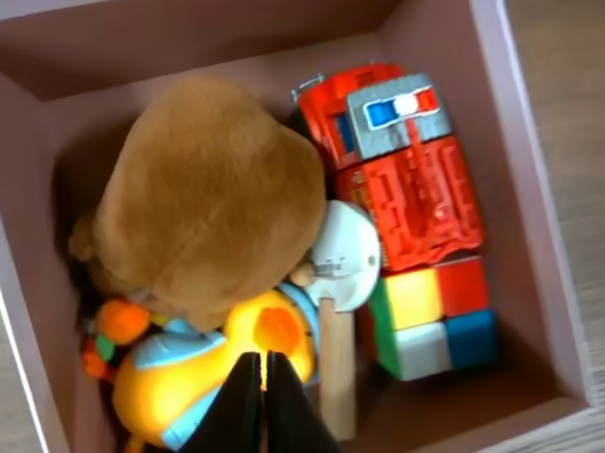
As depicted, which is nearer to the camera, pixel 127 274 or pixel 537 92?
pixel 127 274

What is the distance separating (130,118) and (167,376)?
13.4 cm

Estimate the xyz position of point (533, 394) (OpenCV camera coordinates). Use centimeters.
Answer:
(9.2, 6.7, 17.1)

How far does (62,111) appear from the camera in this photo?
203 mm

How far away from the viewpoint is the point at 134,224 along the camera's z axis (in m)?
0.146

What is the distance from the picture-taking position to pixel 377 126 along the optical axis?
6.54 inches

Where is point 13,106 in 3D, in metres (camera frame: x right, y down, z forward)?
(-0.122, -0.051, 0.161)

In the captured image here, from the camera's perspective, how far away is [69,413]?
14.1 centimetres

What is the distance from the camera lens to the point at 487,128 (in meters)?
0.163

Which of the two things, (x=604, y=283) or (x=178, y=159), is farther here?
(x=604, y=283)

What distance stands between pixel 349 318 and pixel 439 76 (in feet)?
0.366

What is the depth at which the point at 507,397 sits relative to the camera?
0.173 meters

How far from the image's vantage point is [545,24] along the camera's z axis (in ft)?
0.891

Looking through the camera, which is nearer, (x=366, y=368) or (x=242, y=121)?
(x=242, y=121)

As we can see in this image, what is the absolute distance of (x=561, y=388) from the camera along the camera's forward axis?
0.546ft

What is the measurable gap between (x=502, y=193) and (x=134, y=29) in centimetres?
16.0

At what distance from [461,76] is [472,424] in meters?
0.137
